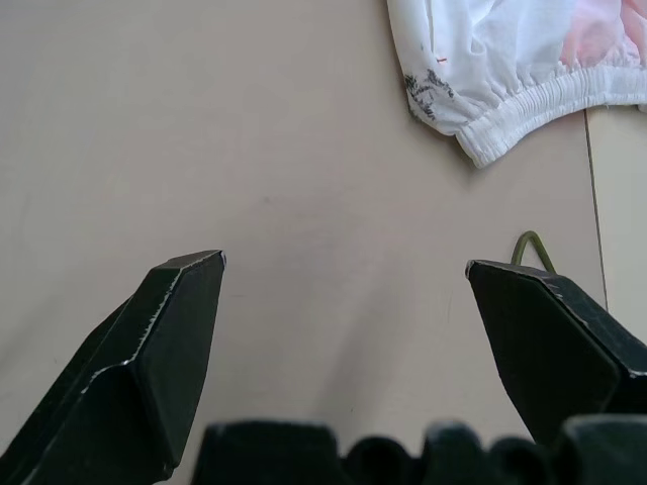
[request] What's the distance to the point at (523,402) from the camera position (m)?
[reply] 0.078 m
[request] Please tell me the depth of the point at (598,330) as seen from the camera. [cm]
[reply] 6.2 cm
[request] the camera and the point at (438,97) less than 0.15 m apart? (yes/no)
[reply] no
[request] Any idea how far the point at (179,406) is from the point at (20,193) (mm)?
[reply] 116 mm
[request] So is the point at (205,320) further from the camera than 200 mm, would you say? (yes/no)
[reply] no
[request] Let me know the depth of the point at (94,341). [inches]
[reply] 2.4 in
